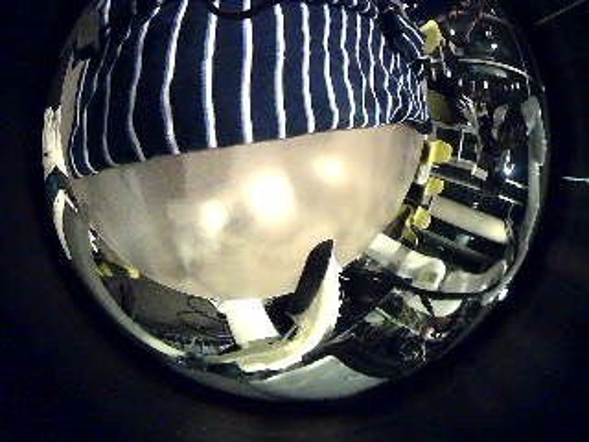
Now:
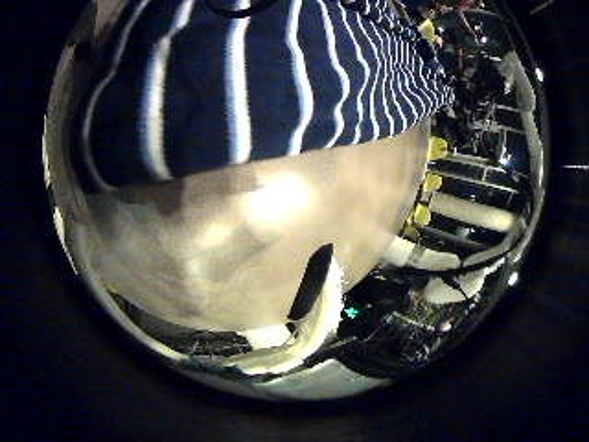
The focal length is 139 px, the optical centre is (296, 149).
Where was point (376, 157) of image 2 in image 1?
[342, 147]
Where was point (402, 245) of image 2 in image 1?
[385, 243]
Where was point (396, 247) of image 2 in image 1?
[379, 244]
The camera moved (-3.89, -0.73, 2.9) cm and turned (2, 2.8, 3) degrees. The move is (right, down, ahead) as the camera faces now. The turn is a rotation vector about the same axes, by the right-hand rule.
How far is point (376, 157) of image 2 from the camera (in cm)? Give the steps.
Same point in image 1: (342, 147)
Lens distortion: too large to triangulate
Depth by eye ~ 13.7 cm
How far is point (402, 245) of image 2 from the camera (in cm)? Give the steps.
Same point in image 1: (385, 243)
Lens distortion: too large to triangulate
Depth by eye ~ 31.9 cm
